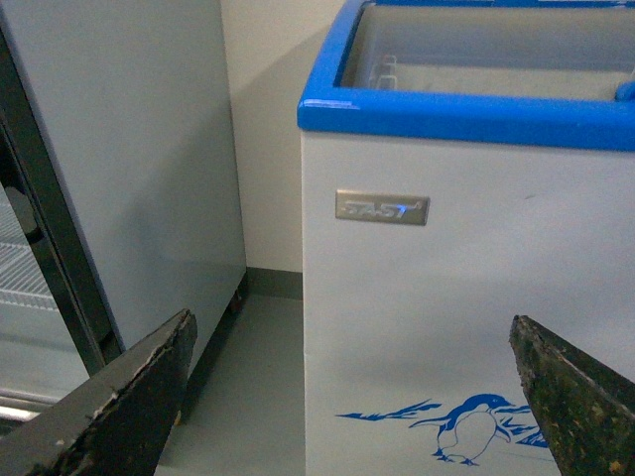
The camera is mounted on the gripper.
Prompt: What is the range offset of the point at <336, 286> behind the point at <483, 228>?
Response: Relative to the camera, the point at <336, 286> is deeper than the point at <483, 228> by 5.5 cm.

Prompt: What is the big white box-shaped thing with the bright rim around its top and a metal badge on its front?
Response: It is a chest freezer.

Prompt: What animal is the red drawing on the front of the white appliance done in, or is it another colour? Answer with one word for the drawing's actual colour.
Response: Blue

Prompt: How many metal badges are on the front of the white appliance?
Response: There is one metal badge.

